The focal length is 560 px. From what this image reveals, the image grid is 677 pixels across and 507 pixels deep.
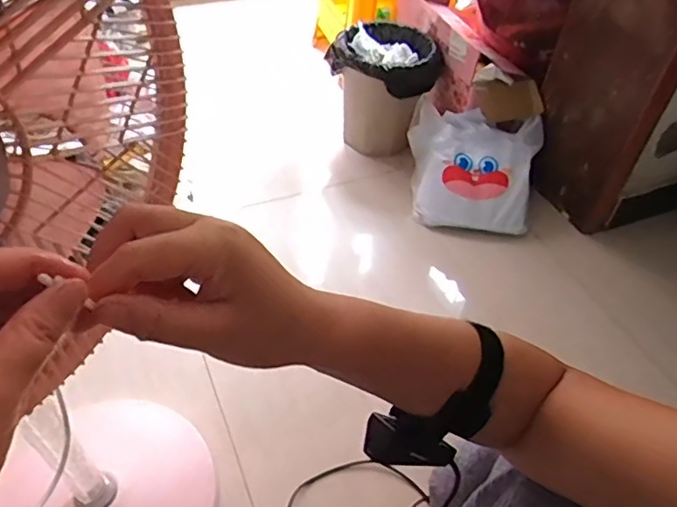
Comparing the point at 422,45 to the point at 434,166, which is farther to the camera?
the point at 422,45

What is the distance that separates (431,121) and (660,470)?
1.23 m

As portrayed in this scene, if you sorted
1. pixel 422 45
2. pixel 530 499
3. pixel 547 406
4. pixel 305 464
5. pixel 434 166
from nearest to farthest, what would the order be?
pixel 547 406 < pixel 530 499 < pixel 305 464 < pixel 434 166 < pixel 422 45

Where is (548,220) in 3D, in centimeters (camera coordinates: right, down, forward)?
(55.1, -8.6, 146.1)

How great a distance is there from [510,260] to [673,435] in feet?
3.82

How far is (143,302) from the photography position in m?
0.25

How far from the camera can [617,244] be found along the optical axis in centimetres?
143.0

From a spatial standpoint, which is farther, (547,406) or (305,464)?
(305,464)

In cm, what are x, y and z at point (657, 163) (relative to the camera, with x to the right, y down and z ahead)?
(76.7, -21.6, 134.1)

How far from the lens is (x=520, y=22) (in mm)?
1427

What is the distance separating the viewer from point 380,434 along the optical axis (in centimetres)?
40.0

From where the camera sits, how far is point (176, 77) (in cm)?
37.7

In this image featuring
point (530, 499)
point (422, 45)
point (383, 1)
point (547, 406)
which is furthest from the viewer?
point (383, 1)

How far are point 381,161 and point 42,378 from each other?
1.30 meters

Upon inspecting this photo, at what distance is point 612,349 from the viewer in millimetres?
1516

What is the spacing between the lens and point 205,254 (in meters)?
0.26

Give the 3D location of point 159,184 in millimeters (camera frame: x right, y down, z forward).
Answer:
(-127, -49, 397)

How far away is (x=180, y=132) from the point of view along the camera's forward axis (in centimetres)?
38.9

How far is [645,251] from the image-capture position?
4.717 feet

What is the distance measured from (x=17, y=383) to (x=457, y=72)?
144.2cm

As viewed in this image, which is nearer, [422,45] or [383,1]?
[422,45]

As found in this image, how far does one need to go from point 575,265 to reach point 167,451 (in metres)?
1.07

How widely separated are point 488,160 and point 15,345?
1.33 meters
